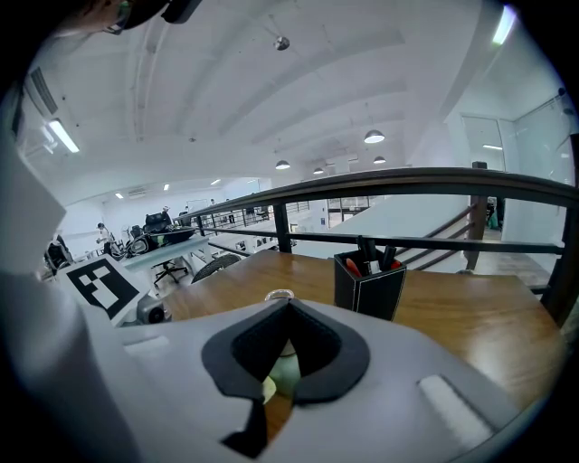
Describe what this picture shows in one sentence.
A gripper reaches toward a greenish object on a wooden surface, with a dark container of pens nearby and a bright white office-like space beyond a railing.
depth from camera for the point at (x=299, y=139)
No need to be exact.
15 ft
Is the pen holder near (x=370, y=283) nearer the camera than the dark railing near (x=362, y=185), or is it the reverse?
the pen holder
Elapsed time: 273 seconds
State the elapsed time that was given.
The elapsed time is 273 seconds.
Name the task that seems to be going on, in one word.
Grasping
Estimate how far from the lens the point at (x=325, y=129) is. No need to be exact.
13 ft
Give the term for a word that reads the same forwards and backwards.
A palindrome
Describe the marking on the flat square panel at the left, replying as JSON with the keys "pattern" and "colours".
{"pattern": "blocky square marker", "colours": ["black", "white"]}
